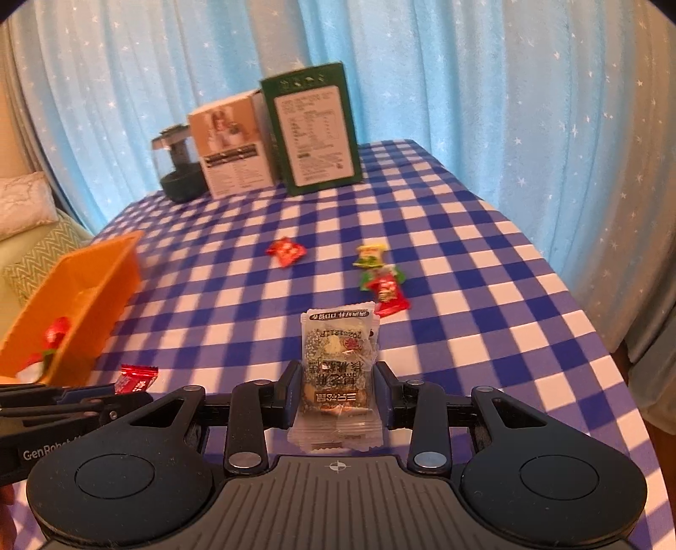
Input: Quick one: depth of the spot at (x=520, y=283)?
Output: 27.4 centimeters
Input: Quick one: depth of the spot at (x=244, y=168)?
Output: 54.8 centimeters
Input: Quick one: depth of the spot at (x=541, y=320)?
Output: 23.6 centimeters
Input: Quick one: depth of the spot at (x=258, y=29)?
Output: 51.9 centimeters
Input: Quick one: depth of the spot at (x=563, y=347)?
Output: 21.0 centimeters
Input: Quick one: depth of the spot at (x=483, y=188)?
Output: 75.5 centimeters
